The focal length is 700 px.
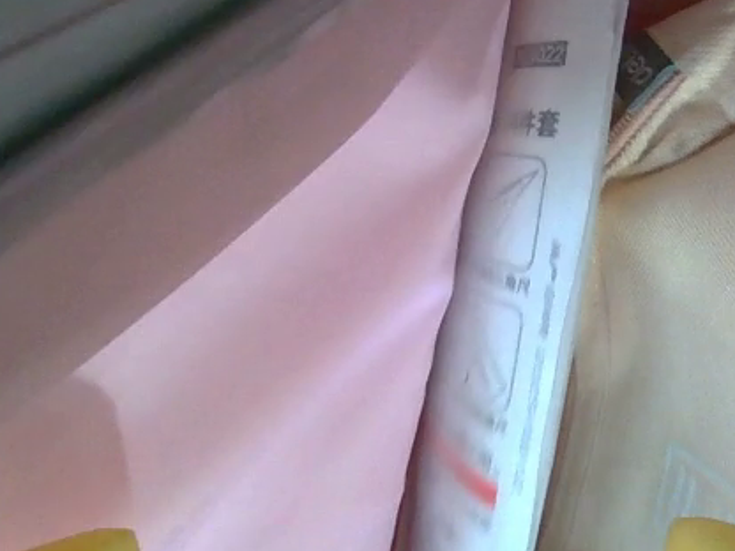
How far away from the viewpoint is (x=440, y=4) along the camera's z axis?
124mm

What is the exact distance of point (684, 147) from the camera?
147mm

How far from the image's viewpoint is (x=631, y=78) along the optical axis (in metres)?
0.147

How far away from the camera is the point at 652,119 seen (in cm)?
14.5

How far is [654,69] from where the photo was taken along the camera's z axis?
14.4cm

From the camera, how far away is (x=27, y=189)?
70mm

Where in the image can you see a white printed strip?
[516,407]

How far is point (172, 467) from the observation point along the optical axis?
11.4 cm
